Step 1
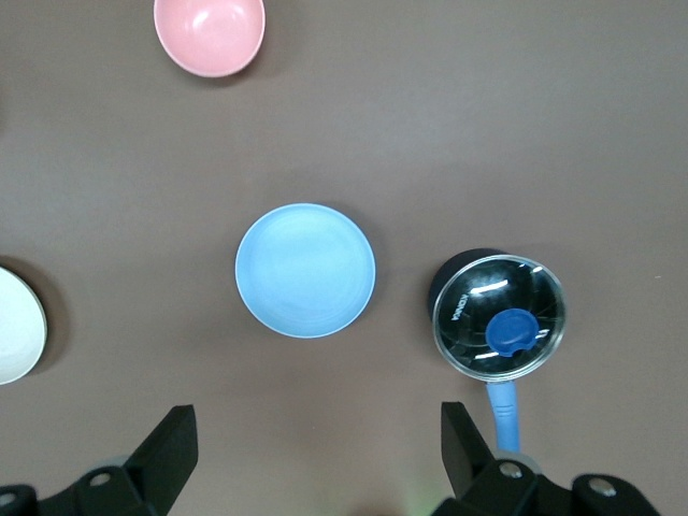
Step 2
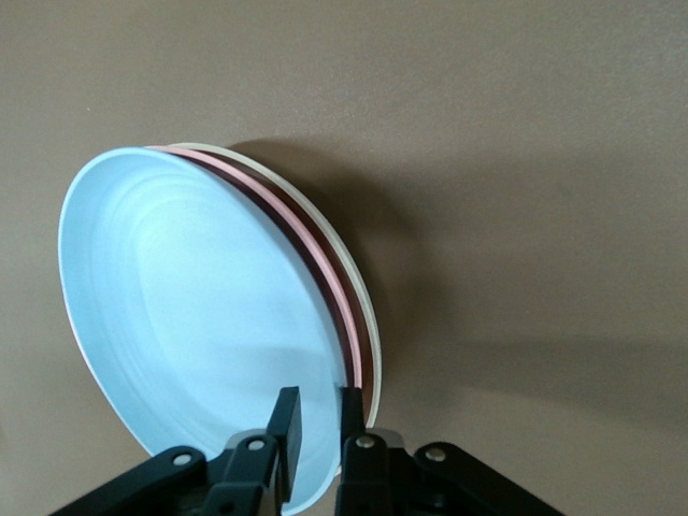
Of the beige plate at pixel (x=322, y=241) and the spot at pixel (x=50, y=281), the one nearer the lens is the beige plate at pixel (x=322, y=241).
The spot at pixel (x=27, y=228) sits 34.0 cm from the camera.
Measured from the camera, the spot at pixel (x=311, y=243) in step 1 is 60.4 cm away.
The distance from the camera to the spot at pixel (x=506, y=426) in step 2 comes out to 18.8 cm.
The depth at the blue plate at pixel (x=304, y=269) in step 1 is 61.2 cm.
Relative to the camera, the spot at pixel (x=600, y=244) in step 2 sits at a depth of 15.0 cm.
